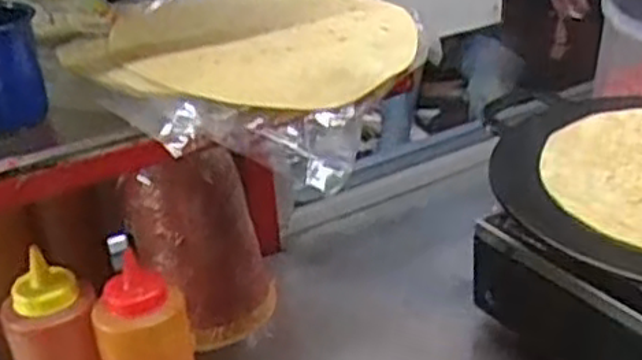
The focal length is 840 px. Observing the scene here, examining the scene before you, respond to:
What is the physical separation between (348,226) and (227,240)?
0.23m

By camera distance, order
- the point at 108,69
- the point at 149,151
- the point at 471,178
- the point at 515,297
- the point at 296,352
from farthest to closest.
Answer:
the point at 471,178, the point at 296,352, the point at 515,297, the point at 108,69, the point at 149,151

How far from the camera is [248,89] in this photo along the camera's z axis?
543mm

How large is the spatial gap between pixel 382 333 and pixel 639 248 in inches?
12.05

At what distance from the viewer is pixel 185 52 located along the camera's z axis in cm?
57.2

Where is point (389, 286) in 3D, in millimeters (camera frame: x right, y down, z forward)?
(75, 117, 920)

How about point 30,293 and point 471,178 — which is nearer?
point 30,293

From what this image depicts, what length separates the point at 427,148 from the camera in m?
1.10

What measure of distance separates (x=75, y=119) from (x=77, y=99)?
0.01 meters

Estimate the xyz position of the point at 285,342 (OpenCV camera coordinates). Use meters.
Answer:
(-0.034, 0.158, 0.822)

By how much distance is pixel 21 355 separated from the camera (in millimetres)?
571

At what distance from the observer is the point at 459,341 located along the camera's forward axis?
0.81m

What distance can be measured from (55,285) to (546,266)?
1.227 ft

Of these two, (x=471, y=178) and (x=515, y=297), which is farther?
(x=471, y=178)

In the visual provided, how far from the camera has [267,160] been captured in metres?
0.54

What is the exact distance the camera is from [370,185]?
40.97 inches

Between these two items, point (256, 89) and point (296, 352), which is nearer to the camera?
point (256, 89)

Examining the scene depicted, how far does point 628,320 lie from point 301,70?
1.004 feet

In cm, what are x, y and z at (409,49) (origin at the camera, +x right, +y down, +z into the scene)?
(6.6, -9.6, 62.1)

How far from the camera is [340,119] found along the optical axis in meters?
0.55

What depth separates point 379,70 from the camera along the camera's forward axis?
577 mm

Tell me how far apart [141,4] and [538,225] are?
1.221 ft

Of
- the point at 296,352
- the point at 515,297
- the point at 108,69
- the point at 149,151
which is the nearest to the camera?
the point at 149,151
